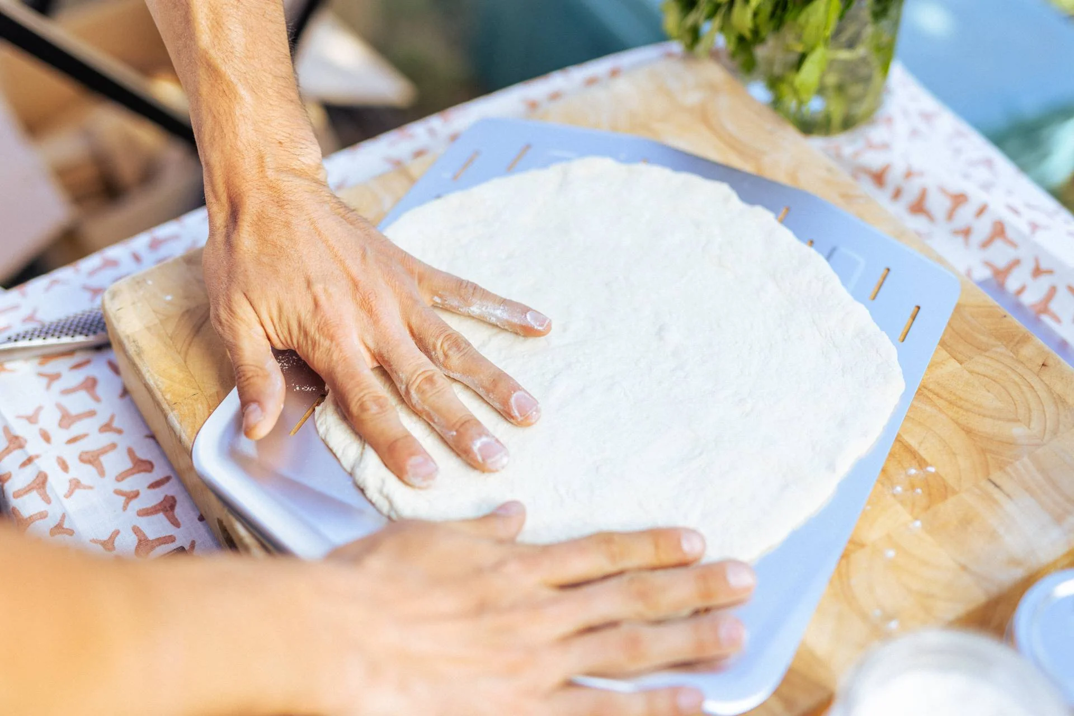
What's the span of the raw pizza dough located at x=646, y=359 along its longest direction? -> 0.280 m end to end.
